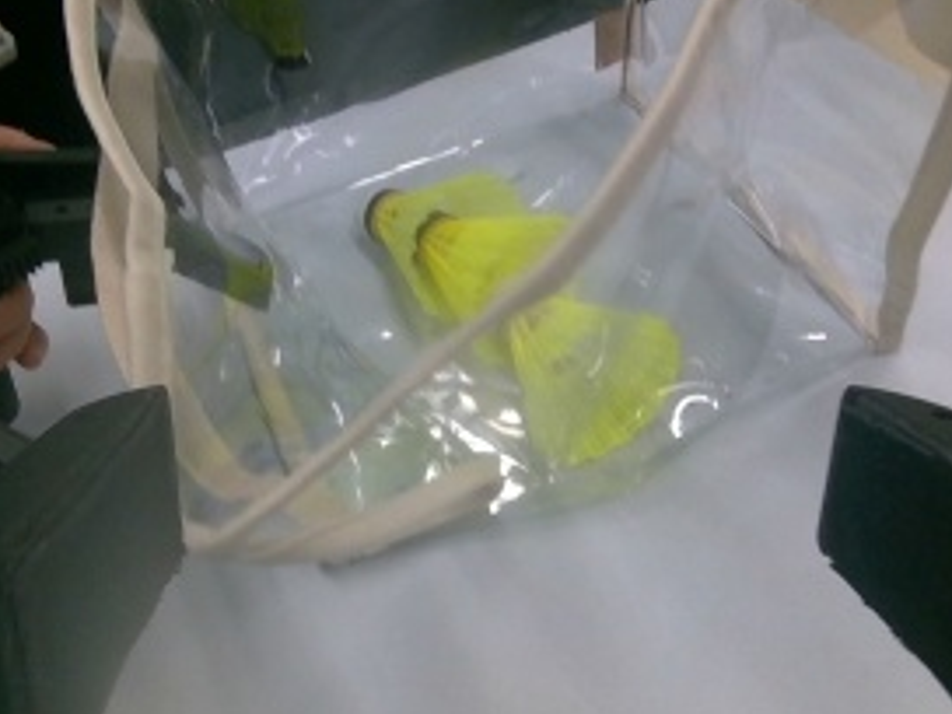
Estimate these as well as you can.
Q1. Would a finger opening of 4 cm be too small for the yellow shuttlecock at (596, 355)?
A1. Yes

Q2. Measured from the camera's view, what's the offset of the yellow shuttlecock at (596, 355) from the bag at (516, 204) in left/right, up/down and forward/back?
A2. Right: 2.8 cm / down: 6.6 cm / back: 3.3 cm

